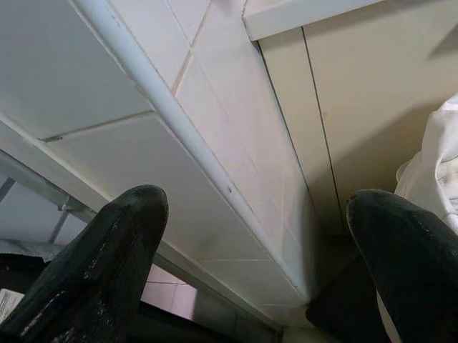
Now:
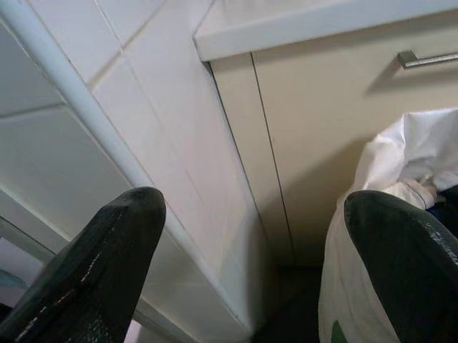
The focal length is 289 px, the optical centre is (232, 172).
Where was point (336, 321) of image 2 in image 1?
hidden
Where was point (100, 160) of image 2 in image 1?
[182, 157]
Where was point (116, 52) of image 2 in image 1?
[187, 52]
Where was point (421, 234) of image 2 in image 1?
on the gripper
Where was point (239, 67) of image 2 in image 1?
[289, 43]
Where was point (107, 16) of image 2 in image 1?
[177, 16]
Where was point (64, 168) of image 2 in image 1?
[147, 166]
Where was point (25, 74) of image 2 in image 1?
[120, 88]
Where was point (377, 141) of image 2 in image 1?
[445, 109]
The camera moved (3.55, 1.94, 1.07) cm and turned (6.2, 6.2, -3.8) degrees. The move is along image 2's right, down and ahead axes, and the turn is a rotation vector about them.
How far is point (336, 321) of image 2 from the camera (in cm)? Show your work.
Same point in image 1: hidden, so can't triangulate
Depth ≈ 33.2 cm
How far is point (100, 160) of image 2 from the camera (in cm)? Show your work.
Same point in image 1: (182, 157)
Lens distortion: small
With the camera's turn undone = (182, 157) rotated by (-6.2, -6.2, 3.8) degrees = (149, 184)
Parallax in x = 149 − 100 = 49 px
Pixels from centre = 149 − 232 = -83 px
Depth = (focal length × move right − pixels from centre × move ahead) / parallax = (289 × 3.55 − (-83) × 1.07) / 49 = (1025.95 − (-88.81)) / 49 = 1114.76 / 49 = 22.8 cm
